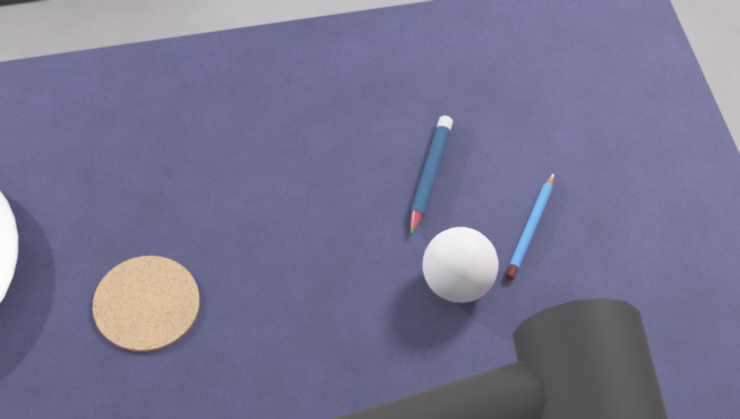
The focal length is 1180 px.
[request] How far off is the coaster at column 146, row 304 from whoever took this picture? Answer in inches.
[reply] Approx. 41.4 inches
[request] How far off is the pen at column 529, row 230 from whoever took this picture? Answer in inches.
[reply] Approx. 43.2 inches
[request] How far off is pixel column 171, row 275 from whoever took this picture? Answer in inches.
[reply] Approx. 42.0 inches
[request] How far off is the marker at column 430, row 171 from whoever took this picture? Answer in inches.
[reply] Approx. 44.2 inches
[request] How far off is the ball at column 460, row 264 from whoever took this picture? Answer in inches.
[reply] Approx. 39.9 inches
